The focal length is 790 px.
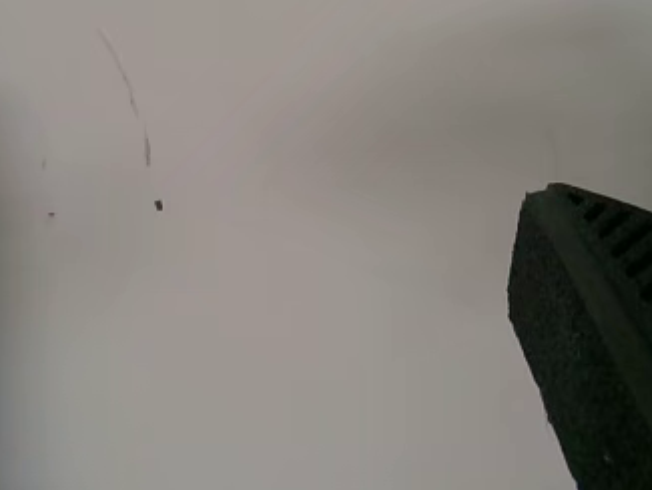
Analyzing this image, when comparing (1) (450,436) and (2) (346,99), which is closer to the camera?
(1) (450,436)

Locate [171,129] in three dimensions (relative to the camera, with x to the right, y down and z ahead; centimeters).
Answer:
(-8.9, -6.6, 44.1)

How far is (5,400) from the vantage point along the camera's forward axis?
377mm

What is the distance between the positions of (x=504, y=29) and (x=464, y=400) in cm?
23.5

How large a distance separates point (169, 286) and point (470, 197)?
0.171 meters

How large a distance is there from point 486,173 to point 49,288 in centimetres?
24.5

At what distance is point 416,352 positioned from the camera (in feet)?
1.322

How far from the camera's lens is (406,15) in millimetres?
487

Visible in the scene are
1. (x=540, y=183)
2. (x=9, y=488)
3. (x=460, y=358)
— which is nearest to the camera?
(x=9, y=488)

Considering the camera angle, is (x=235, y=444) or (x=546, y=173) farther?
(x=546, y=173)

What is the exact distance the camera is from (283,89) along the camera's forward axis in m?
0.458

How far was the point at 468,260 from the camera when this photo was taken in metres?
0.425

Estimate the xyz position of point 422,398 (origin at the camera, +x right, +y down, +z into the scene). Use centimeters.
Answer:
(4.6, 7.3, 39.4)

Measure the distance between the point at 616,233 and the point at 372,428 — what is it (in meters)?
0.297

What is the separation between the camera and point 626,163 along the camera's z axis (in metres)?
0.456

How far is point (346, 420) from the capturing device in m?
0.387

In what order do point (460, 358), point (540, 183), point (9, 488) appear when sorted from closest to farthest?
point (9, 488) → point (460, 358) → point (540, 183)

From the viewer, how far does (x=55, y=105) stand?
44.1cm

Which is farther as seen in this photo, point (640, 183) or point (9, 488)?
point (640, 183)

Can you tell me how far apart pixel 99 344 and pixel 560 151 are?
0.904 feet

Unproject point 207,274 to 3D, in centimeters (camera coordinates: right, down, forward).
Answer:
(-6.2, 1.4, 41.0)

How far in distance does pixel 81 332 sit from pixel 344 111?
191mm

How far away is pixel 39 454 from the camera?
369 mm
